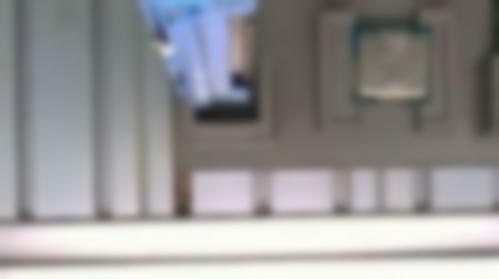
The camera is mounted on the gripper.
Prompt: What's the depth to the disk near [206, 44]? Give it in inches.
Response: In camera coordinates, the disk near [206, 44] has a depth of 7.1in.

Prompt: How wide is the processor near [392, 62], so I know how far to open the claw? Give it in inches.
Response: A gripper closing on the processor near [392, 62] needs an opening of about 1.4in.

